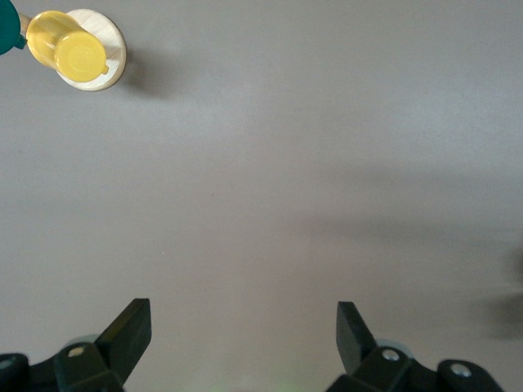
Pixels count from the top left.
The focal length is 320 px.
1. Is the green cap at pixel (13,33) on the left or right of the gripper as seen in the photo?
left
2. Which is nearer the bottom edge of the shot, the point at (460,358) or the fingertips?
the point at (460,358)
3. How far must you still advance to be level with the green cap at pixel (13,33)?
16.9 cm
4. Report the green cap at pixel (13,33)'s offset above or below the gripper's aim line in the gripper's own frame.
21.4 cm up
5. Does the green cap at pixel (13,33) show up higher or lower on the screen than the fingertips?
higher
